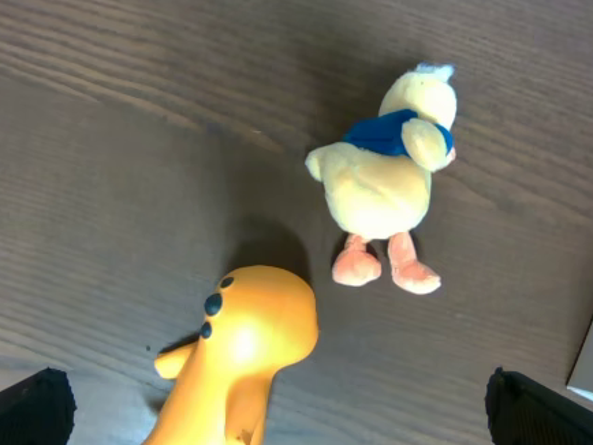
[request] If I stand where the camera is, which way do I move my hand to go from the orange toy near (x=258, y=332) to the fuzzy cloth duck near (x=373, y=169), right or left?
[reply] right
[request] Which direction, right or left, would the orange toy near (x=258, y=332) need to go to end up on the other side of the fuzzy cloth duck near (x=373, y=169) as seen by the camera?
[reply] right
